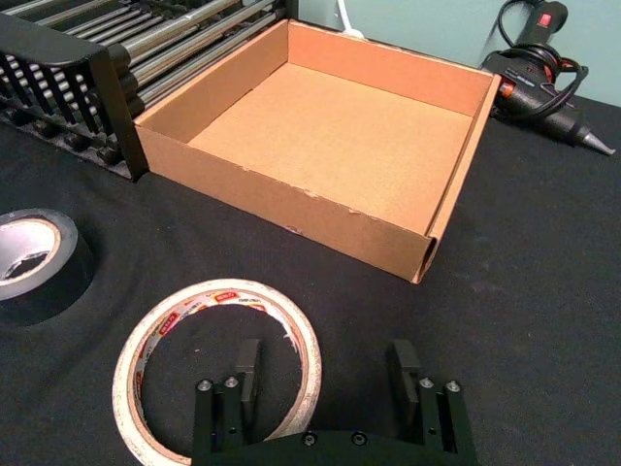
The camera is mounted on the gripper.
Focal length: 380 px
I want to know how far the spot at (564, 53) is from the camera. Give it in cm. Roughly 36.0 cm
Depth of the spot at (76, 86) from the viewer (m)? Roughly 0.222 m
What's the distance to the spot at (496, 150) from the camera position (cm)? Roughly 30.3 cm
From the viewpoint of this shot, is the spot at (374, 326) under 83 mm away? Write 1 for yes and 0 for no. 0
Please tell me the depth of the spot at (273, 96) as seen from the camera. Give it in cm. Roughly 33.8 cm
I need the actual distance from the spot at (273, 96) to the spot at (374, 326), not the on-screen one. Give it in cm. Roughly 23.2 cm
